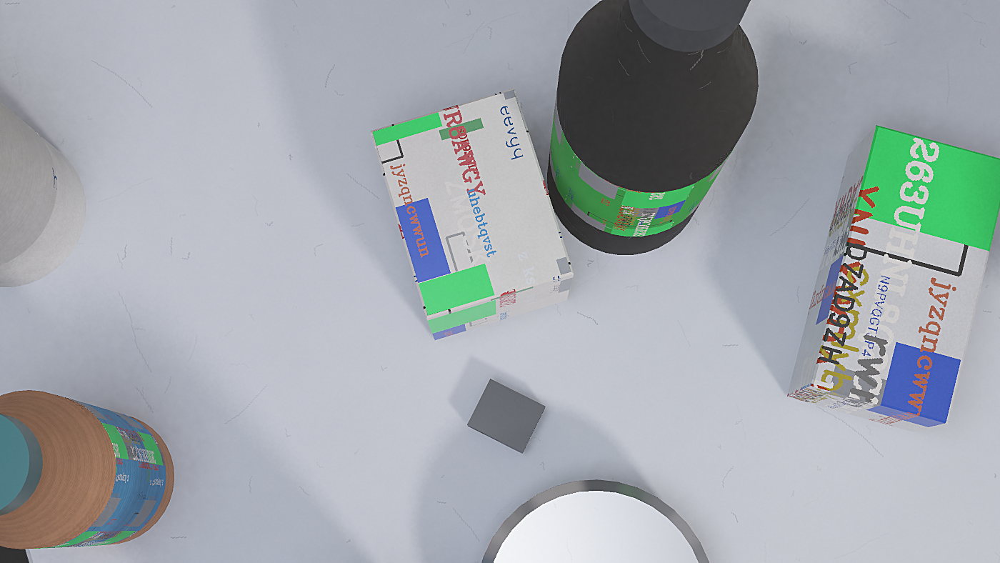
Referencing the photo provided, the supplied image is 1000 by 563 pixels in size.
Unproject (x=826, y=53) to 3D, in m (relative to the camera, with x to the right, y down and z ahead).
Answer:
(0.128, -0.090, 0.616)

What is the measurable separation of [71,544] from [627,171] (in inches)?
8.56

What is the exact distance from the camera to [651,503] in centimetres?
55.6

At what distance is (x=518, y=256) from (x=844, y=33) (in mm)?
175

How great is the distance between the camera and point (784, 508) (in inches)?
23.19

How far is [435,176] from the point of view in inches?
21.35

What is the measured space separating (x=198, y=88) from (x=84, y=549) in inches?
7.16

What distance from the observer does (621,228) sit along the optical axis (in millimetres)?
552

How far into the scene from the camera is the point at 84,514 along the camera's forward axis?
0.484 meters

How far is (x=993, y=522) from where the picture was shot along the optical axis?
1.929 ft

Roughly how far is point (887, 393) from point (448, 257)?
0.525 feet

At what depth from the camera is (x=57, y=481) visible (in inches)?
18.39

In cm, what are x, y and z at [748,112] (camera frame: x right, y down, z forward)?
(7.4, -5.0, 46.7)

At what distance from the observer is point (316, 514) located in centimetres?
58.9

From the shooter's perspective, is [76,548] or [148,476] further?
[76,548]

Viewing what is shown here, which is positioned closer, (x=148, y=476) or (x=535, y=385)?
(x=148, y=476)

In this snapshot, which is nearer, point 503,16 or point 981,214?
point 981,214
